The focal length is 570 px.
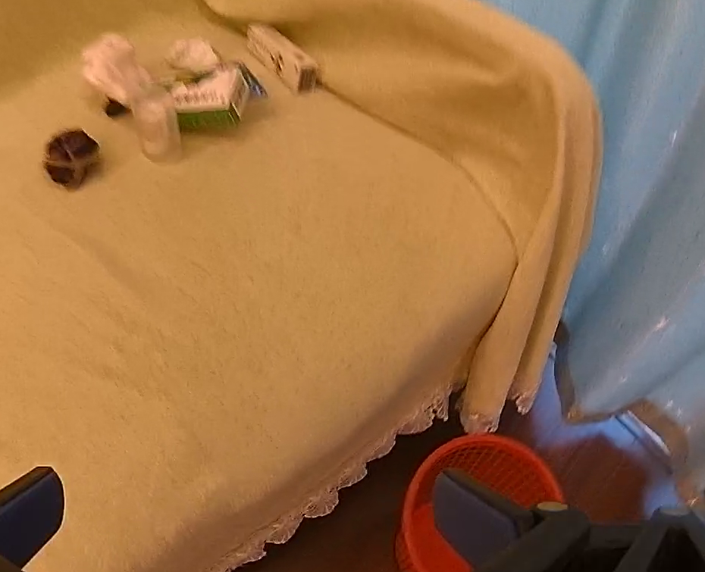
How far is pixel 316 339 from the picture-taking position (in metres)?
0.44

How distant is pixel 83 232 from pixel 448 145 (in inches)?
14.60

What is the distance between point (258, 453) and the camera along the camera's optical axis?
0.38 metres

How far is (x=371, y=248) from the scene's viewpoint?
503 millimetres

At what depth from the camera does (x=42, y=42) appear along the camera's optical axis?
1.851 feet

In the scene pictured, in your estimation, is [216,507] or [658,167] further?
[658,167]

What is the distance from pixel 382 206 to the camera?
53.4cm

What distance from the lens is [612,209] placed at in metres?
0.61

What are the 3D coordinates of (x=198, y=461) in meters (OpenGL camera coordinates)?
(-0.106, -0.122, -0.372)

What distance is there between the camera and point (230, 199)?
1.689 ft

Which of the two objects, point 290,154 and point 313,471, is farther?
point 290,154

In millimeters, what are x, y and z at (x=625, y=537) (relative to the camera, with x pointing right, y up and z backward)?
(50, -42, -86)

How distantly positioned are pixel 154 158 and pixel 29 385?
0.26 m

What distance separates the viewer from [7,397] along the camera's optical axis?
36.9 cm

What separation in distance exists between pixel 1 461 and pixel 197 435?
0.486 feet

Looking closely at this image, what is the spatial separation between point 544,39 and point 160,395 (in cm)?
43.7

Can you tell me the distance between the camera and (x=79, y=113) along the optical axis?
57.0 centimetres

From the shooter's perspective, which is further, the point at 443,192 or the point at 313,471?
the point at 443,192

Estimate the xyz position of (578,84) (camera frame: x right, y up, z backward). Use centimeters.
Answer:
(19.7, 17.3, -43.9)

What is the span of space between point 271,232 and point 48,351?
0.22 metres

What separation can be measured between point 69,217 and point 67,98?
0.662ft
